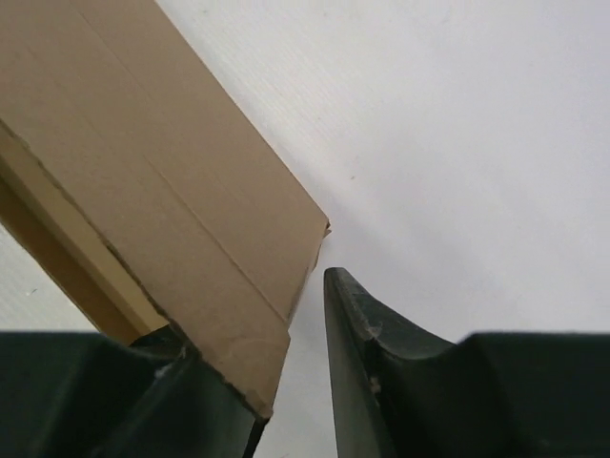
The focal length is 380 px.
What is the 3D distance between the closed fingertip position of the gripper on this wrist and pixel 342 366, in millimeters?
76

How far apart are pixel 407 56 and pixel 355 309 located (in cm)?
22.8

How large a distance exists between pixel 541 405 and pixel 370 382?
2.0 cm

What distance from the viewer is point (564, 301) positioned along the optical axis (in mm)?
289

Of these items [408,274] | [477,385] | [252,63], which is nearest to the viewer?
[477,385]

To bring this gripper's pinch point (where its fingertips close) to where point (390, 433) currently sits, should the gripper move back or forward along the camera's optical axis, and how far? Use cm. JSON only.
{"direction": "back", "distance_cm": 9.8}

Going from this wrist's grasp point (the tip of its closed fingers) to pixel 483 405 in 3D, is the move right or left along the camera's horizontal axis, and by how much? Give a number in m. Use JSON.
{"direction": "right", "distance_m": 0.017}

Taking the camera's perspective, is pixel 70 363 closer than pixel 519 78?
Yes

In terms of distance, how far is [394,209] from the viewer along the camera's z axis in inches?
10.27

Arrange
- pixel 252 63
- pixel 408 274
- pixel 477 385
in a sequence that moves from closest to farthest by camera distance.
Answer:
pixel 477 385, pixel 252 63, pixel 408 274

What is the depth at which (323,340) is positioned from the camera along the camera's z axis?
0.834 ft

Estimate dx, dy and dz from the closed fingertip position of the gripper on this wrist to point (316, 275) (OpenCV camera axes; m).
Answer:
(0.013, 0.013, 0.103)

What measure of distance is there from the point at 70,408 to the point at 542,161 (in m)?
0.329

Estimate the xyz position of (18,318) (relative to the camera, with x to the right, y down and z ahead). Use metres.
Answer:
(-0.168, 0.053, 0.218)

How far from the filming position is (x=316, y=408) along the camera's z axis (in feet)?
0.835

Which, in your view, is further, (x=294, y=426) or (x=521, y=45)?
(x=521, y=45)

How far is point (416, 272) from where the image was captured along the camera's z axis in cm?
26.5

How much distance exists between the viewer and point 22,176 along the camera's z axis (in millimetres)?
207

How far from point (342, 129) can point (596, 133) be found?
206 mm

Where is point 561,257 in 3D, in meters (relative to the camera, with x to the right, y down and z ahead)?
(0.203, 0.022, 0.286)

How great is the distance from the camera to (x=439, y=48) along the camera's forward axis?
26.4 centimetres

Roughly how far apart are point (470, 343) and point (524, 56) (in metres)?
0.319

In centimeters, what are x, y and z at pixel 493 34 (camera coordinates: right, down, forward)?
(14.2, -14.4, 27.1)

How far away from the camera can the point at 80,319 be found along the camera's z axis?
8.85 inches

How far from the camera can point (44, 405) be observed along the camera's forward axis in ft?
0.093

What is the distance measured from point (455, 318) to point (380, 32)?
21.1 centimetres
